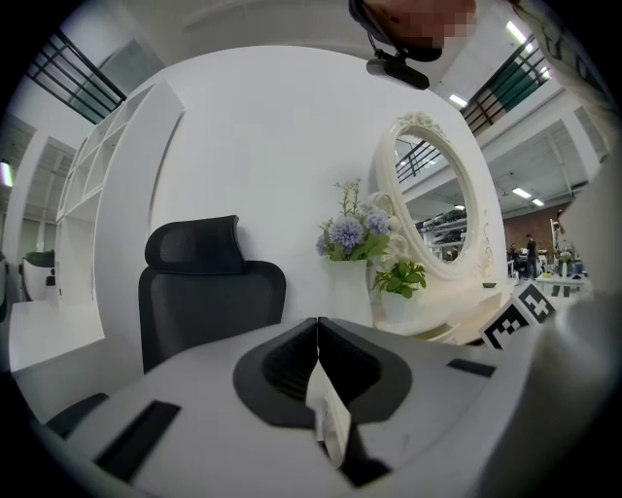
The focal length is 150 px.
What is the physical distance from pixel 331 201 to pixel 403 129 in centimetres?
43.0

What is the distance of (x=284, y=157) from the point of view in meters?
0.46

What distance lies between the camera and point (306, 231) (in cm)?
44.6

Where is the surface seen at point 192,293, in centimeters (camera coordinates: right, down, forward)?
(-34.8, 13.1, 34.1)

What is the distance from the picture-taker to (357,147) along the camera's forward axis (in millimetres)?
448

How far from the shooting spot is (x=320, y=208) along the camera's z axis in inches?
17.71

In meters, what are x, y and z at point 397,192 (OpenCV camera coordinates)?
(0.242, -0.163, 0.381)

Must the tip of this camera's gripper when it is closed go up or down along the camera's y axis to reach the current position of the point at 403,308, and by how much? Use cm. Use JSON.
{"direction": "down", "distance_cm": 7.2}

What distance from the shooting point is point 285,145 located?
18.05 inches

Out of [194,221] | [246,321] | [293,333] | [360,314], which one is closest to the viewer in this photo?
[293,333]

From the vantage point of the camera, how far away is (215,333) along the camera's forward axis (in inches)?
11.96

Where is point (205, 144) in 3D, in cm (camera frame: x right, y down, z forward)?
(-46.2, -44.1, 46.3)

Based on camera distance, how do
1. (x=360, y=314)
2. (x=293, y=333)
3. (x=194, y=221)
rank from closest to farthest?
(x=293, y=333) < (x=360, y=314) < (x=194, y=221)

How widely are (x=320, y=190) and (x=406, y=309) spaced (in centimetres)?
40.6

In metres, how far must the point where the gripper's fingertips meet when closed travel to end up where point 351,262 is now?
0.18

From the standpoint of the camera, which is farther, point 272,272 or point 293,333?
point 272,272

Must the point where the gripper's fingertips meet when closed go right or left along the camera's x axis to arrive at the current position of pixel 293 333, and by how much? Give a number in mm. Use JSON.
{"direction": "left", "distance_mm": 21}

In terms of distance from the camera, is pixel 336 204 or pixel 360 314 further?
pixel 336 204

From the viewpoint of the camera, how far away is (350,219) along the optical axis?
249 mm

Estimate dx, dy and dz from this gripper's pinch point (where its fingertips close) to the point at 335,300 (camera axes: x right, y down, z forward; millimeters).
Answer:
(38, 58, 190)

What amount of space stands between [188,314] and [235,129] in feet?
2.27

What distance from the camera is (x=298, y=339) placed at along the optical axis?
8.3cm

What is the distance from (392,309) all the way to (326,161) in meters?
0.48

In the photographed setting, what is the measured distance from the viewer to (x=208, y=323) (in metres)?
0.31

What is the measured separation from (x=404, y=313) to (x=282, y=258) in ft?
1.15

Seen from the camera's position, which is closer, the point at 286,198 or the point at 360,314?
the point at 360,314

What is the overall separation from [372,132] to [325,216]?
0.38m
